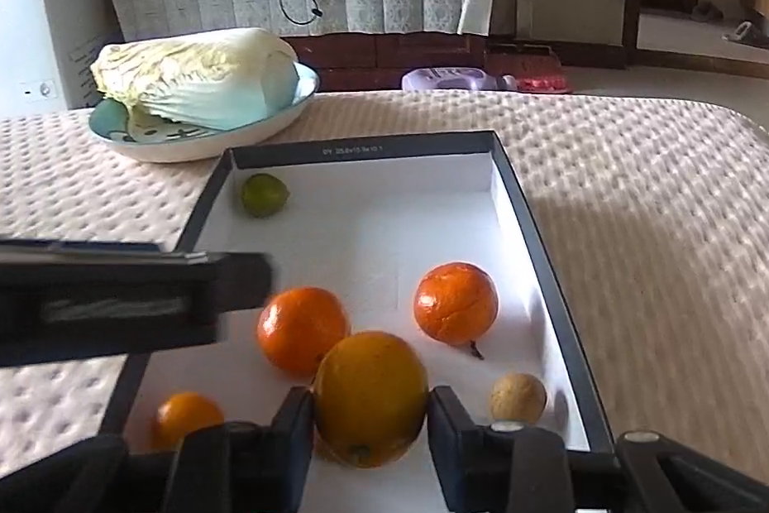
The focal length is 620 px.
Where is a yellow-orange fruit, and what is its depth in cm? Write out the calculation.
Pixel: (371, 398)
Edge pixels: (364, 331), (379, 466)
Size in the image = √((379 - 364)² + (466 - 331)²) = 136 px
Real size ≈ 3.2 cm
Distance from the camera = focal length · real size / size in the image = 620 · 3.2 / 136 = 14.6 cm
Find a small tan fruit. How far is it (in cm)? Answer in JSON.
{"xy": [518, 398], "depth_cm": 22.7}
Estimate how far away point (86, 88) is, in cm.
186.1
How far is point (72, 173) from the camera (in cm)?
48.0
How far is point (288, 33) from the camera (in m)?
1.781
